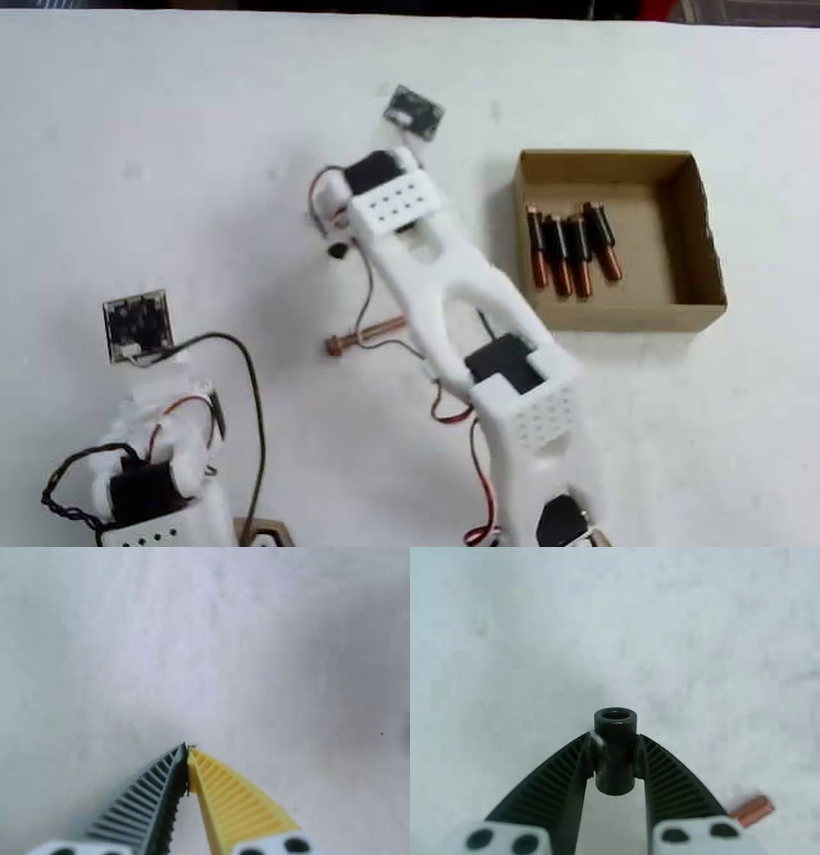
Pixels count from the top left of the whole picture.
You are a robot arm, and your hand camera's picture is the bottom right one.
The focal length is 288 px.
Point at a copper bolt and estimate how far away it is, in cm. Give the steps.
Position in the image: (751, 809)
Edges: (746, 802), (758, 821)
Apparent size = √((758 - 746)² + (821 - 802)²) = 22 px
Actual size ≈ 1.1 cm
Distance from the camera = focal length · actual size / apparent size = 288 · 1.1 / 22 = 14.4 cm
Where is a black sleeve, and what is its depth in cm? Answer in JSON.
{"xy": [615, 761], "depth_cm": 12.4}
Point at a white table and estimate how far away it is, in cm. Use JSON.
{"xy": [507, 643], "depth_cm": 16.4}
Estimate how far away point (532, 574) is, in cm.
14.9
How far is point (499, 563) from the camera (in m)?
0.153
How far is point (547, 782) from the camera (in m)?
0.098
